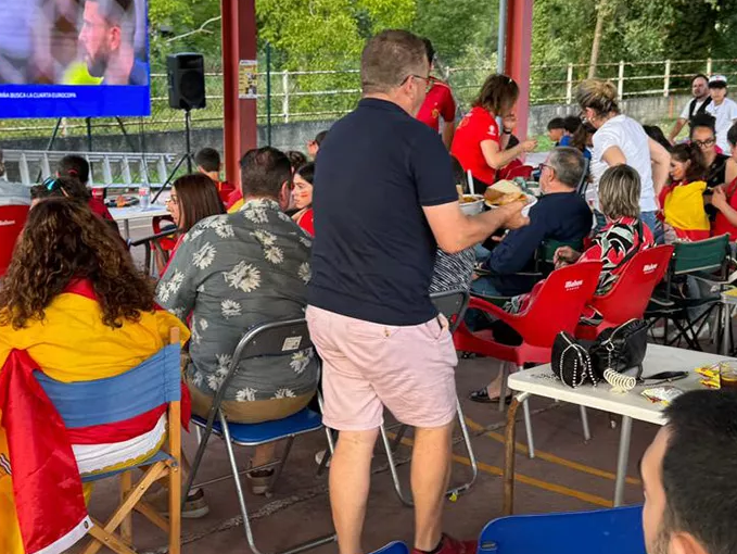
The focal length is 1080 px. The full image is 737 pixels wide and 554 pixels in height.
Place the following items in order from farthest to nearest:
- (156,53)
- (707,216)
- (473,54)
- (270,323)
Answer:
(473,54), (156,53), (707,216), (270,323)

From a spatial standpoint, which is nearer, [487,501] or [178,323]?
[178,323]

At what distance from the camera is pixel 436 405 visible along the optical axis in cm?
325

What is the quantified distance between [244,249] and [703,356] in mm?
1594

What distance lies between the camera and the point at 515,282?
5.56m

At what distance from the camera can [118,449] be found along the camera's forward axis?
3209 mm

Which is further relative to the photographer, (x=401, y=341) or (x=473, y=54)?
(x=473, y=54)

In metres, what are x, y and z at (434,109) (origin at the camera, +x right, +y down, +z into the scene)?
(0.53, -1.35, 8.76)

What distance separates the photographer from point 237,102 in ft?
32.8

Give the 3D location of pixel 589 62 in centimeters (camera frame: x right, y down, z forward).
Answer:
(572, -553, 2812)

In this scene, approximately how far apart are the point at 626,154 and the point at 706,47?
889 inches

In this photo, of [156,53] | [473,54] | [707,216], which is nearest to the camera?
[707,216]

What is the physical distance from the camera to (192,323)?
12.6 ft

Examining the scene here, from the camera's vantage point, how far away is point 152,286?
3.41 metres

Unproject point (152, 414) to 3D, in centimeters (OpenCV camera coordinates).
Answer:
(-66, 42, 331)

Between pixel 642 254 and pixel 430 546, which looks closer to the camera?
pixel 430 546

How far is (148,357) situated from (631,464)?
7.40 ft

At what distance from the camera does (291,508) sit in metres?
4.06

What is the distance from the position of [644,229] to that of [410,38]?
2209 millimetres

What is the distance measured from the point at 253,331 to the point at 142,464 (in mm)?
551

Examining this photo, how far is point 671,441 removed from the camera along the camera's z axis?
1.27 m

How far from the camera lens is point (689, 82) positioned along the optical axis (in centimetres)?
2564

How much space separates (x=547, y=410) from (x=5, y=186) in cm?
345
